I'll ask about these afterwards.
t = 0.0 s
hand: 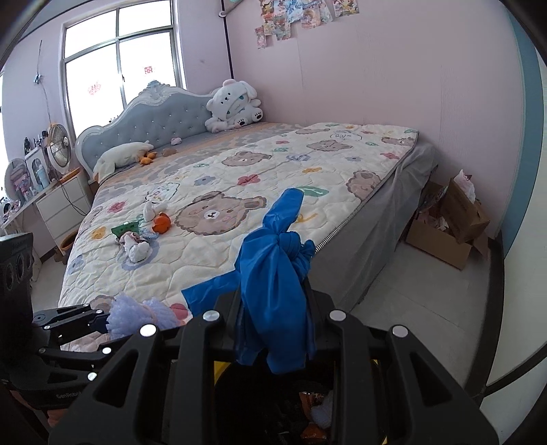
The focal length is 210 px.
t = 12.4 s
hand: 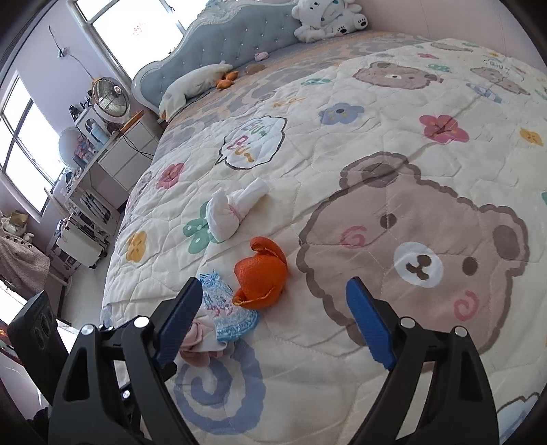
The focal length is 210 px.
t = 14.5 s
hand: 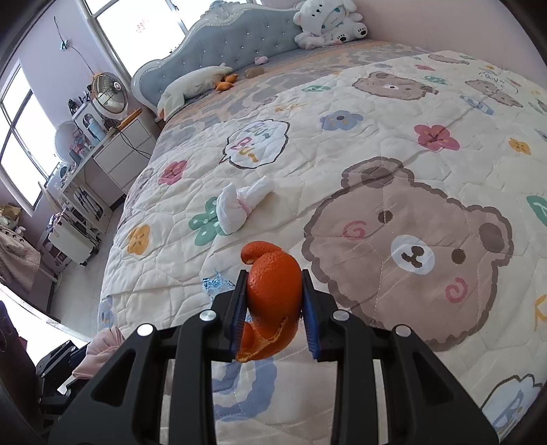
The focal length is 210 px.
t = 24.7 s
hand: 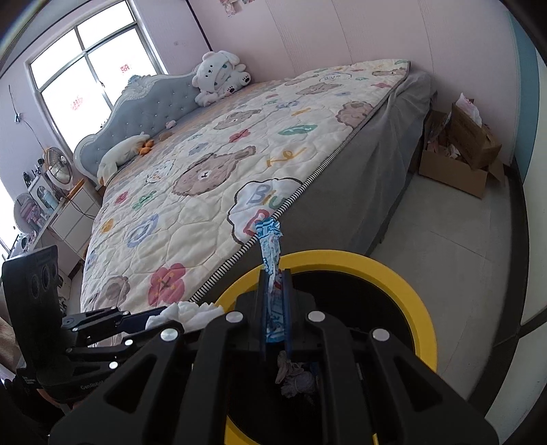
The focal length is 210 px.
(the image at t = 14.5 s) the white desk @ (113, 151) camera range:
133 centimeters
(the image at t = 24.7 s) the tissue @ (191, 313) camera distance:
17 centimeters
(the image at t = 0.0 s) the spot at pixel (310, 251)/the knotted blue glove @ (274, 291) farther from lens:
the spot at pixel (310, 251)
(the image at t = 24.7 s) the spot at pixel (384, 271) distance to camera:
21 centimeters
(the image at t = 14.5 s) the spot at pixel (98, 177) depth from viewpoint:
173 centimeters
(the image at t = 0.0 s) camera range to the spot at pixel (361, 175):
61 centimeters
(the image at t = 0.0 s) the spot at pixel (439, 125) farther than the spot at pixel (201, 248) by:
54 centimeters
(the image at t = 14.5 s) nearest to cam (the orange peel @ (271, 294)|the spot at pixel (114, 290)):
the orange peel @ (271, 294)
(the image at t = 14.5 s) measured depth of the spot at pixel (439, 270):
14 centimeters
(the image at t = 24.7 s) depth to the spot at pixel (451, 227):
73 centimeters
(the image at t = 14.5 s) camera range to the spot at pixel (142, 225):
34 centimeters
